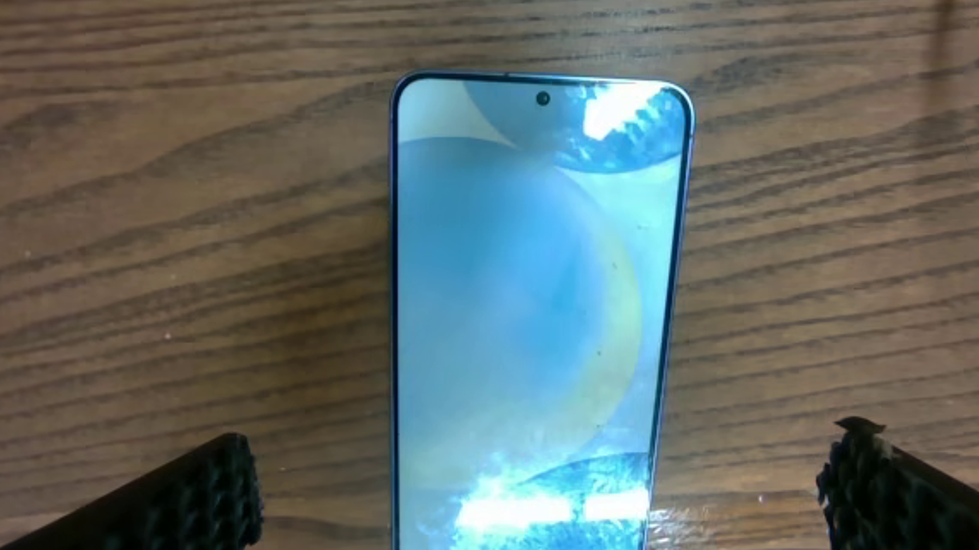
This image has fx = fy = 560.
Relative to the claw's center line in the wrist camera, how far up or down is the phone at x=542, y=158?
Looks like 35 millimeters up.
How far in front of the tool tip does the phone at x=542, y=158 sit along the gripper's pointing direction, ignoring sideways offset?
Estimated 66 millimeters.
